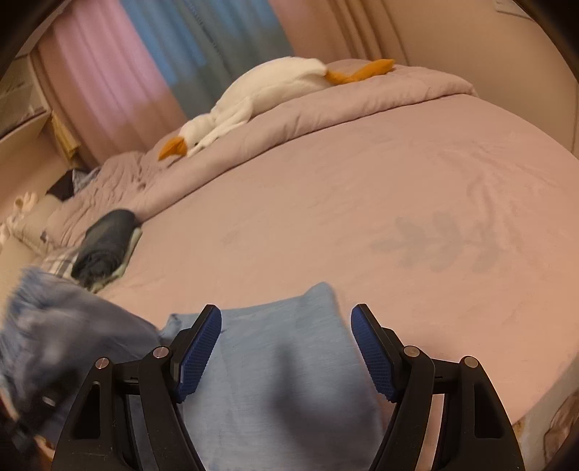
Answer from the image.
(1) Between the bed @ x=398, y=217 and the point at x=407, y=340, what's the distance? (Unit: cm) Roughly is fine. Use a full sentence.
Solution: A straight line from the bed @ x=398, y=217 to the point at x=407, y=340 would be 14cm long.
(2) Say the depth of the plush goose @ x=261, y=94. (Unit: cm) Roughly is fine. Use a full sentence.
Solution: The distance between the lens and the plush goose @ x=261, y=94 is 57cm.
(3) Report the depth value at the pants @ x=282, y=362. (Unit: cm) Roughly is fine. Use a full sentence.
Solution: The depth of the pants @ x=282, y=362 is 18cm.
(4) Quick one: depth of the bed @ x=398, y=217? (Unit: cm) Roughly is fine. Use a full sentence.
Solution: Relative to the camera, the bed @ x=398, y=217 sits at a depth of 24cm.
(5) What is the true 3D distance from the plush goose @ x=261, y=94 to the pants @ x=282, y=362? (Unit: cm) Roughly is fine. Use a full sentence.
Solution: A string stretched from the plush goose @ x=261, y=94 to the pants @ x=282, y=362 would measure 70cm.
